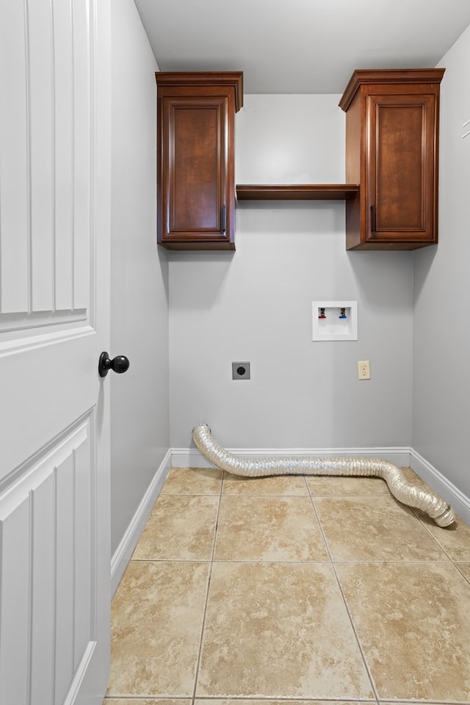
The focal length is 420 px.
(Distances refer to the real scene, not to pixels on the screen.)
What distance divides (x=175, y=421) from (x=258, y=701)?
1789 millimetres

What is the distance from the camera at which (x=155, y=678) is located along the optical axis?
3.91ft

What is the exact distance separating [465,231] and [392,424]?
4.20ft

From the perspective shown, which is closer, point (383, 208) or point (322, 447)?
point (383, 208)

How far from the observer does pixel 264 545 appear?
1.86m

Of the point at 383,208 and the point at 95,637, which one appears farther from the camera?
the point at 383,208

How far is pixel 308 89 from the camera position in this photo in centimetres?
257

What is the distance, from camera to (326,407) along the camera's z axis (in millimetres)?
2789

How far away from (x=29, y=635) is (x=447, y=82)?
111 inches

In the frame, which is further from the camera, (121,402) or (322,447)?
(322,447)

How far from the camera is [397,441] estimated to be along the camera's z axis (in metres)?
2.79

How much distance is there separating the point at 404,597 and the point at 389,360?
60.7 inches

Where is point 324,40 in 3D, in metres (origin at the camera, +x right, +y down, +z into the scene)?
(0.44, -1.54, 2.09)

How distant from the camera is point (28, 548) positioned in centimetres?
66

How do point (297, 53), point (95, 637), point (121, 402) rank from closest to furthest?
1. point (95, 637)
2. point (121, 402)
3. point (297, 53)

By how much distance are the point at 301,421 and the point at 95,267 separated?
2.07 meters

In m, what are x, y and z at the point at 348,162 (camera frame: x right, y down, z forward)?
(0.69, -1.16, 2.60)

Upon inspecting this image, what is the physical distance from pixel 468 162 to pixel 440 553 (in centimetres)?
179

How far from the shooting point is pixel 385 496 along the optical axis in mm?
2350

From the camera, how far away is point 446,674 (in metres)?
1.20

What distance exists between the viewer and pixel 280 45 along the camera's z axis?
213 cm

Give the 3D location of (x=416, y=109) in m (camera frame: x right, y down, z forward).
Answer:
(0.99, -1.33, 2.32)

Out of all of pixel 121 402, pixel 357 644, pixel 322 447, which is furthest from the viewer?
pixel 322 447
